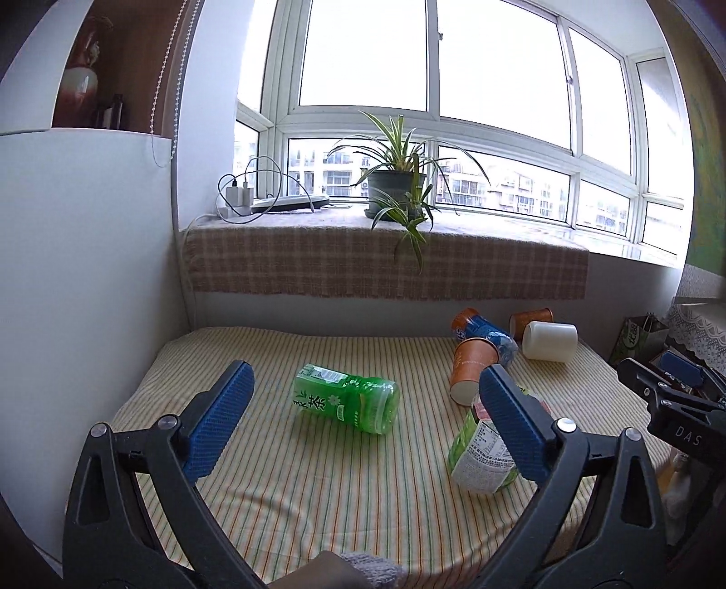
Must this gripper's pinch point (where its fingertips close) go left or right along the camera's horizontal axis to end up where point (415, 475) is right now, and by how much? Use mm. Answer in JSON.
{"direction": "right", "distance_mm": 53}

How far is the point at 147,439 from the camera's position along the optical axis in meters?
0.053

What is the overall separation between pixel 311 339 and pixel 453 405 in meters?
0.273

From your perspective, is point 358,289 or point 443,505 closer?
point 443,505

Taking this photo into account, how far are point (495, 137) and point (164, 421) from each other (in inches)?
57.13

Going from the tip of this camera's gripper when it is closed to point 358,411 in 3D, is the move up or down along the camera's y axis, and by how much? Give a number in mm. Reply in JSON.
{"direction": "down", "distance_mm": 97}

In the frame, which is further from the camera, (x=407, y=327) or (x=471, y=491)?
(x=407, y=327)

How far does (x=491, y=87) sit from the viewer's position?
3.403 ft

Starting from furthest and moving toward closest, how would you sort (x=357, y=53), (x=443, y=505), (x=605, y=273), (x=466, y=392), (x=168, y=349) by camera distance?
(x=357, y=53), (x=605, y=273), (x=168, y=349), (x=466, y=392), (x=443, y=505)

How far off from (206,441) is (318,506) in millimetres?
206

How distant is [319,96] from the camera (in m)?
1.036

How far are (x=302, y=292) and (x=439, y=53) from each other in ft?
4.342

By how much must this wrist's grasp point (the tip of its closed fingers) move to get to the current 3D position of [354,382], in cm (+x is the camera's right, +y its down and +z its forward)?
(-1.1, 7.1, 17.0)

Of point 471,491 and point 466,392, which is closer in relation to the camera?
point 471,491

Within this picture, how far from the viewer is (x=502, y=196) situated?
1.239 metres

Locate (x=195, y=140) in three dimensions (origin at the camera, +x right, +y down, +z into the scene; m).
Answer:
(-0.376, -0.327, 0.476)

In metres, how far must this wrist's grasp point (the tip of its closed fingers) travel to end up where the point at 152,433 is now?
0.097

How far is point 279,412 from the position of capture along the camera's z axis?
0.315 metres

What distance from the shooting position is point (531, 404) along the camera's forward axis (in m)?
0.077

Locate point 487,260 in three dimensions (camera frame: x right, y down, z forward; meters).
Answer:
(0.244, -0.053, 0.516)

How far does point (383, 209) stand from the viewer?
0.461 metres

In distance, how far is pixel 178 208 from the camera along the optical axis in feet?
1.528

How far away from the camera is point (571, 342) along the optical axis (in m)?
0.389

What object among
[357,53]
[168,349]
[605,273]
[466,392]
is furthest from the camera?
[357,53]

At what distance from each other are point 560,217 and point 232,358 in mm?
1663

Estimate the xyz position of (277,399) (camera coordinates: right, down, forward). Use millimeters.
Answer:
(-115, 150, 338)

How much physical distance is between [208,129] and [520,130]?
1.401 metres
